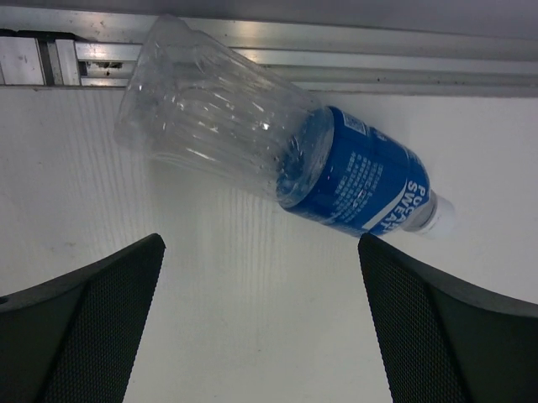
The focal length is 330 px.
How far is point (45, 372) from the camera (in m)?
0.07
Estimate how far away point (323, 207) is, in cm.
17.5
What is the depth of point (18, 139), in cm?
18.1
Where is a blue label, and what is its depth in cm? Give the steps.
Location: (372, 182)
Endpoints: (344, 231), (387, 136)
Size in the image = sqrt((387 - 344)**2 + (231 - 136)**2) = 104 px
Real size ~ 5.9 cm
Depth = focal length * real size / size in the image = 330 * 5.9 / 104 = 18.7 cm
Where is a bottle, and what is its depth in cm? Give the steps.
Location: (203, 108)
Endpoints: (133, 74), (454, 213)
Size in the image = sqrt((454 - 133)**2 + (213 - 74)**2) = 350 px
Real size ~ 21.8 cm
Depth = focal length * real size / size in the image = 330 * 21.8 / 350 = 20.6 cm
